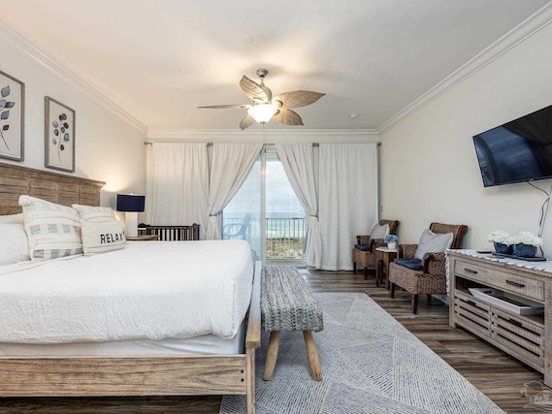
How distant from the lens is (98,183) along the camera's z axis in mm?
3326

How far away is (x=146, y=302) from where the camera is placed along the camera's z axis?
4.38 feet

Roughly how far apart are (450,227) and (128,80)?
4254mm

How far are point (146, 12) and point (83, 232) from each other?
187 centimetres

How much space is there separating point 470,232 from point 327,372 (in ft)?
7.57

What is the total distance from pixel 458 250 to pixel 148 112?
4.55 meters

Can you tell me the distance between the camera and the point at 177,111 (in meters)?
4.11

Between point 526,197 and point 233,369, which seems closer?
point 233,369

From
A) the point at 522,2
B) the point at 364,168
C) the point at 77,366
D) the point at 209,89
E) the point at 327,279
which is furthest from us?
the point at 364,168

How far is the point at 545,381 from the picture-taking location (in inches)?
70.9

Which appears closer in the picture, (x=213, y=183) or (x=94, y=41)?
(x=94, y=41)

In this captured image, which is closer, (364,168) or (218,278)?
(218,278)

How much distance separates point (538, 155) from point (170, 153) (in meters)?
5.00

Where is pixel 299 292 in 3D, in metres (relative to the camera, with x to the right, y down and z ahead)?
(0.18, 0.67, 2.06)

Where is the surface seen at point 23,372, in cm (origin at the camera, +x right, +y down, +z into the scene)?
(-135, 89, 135)

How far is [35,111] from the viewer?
250 centimetres

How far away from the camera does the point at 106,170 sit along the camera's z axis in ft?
12.0

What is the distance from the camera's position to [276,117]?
3265mm

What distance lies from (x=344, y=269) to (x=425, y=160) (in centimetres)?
238

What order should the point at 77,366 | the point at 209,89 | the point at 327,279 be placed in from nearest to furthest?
1. the point at 77,366
2. the point at 209,89
3. the point at 327,279

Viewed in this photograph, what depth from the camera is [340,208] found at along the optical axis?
516 cm

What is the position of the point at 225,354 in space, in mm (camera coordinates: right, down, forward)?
(-279, 806, 1425)

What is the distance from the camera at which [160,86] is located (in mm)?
3279
